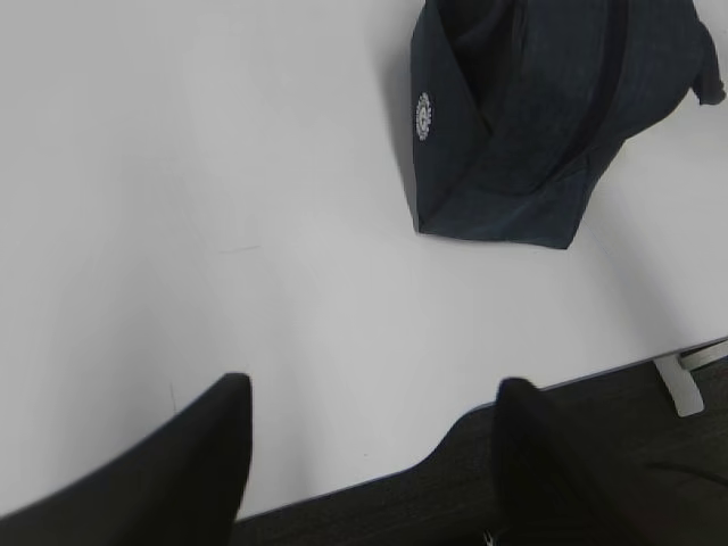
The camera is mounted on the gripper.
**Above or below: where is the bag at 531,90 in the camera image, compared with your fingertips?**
above

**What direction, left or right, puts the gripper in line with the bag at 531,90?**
right

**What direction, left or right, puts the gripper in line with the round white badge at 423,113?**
right

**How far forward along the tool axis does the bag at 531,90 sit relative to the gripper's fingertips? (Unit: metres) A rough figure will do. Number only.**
0.22

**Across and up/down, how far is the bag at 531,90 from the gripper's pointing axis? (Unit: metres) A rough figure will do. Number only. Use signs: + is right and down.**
[0.09, -0.05]

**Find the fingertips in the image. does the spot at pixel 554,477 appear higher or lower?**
lower

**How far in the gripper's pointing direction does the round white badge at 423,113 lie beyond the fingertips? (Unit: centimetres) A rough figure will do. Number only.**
33

